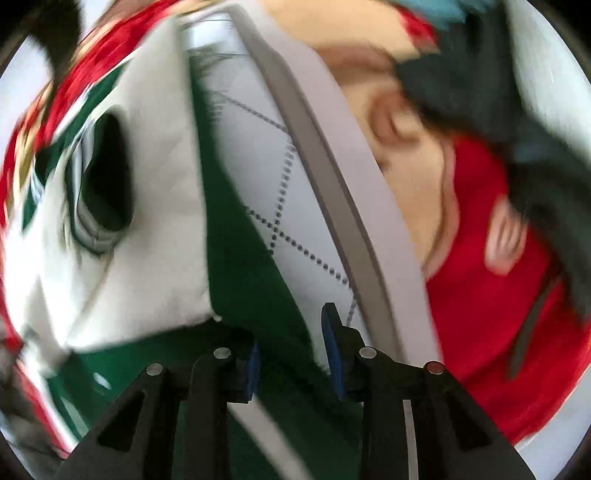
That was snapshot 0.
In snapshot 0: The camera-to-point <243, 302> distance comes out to 107mm.
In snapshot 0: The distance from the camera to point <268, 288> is 109mm.
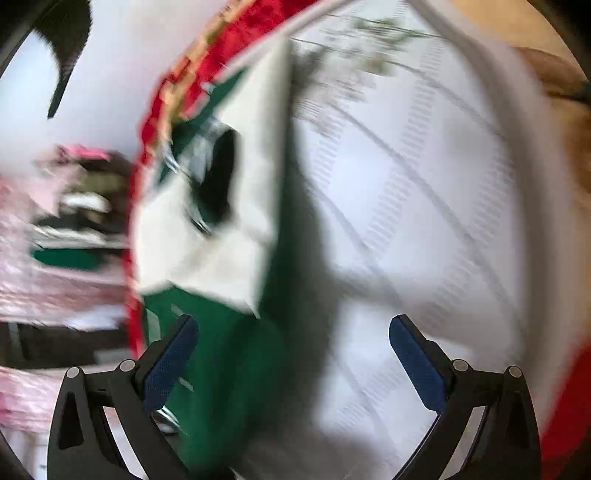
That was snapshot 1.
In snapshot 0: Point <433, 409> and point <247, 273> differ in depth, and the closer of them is point <433, 409>.
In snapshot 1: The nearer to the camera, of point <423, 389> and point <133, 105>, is point <423, 389>.
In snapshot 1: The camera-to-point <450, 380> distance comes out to 50mm.
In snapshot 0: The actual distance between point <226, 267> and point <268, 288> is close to 23mm.
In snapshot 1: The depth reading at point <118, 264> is 1287mm.
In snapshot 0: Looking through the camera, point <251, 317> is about 106mm away.
